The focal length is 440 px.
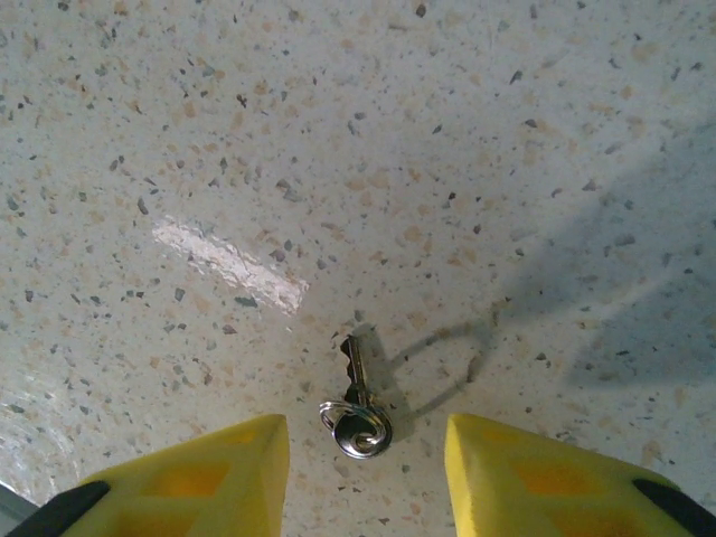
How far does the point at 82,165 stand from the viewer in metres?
0.106

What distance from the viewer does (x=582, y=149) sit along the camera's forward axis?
82 millimetres

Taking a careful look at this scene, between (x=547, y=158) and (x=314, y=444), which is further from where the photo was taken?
(x=314, y=444)

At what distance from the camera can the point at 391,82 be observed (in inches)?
3.41

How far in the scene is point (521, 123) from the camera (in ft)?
0.274

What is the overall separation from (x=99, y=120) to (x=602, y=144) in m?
0.110

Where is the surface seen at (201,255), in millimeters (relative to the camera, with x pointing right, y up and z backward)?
(-38, 4, -105)

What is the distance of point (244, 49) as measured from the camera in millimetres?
91

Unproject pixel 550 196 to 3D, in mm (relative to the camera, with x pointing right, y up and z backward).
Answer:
(37, 15, -85)

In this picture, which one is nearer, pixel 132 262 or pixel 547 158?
pixel 547 158

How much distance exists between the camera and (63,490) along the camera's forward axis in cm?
13.3

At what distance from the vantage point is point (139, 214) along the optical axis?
0.106 metres

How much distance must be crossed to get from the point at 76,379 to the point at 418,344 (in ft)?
0.318

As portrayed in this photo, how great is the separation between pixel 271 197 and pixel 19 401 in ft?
0.338

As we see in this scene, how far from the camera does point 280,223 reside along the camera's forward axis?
0.323ft

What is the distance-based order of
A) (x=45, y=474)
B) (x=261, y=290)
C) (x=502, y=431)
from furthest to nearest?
(x=45, y=474) > (x=261, y=290) > (x=502, y=431)

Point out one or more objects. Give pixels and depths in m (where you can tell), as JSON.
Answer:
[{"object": "key", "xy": [355, 405], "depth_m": 0.102}, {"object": "little ring", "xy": [355, 432]}]
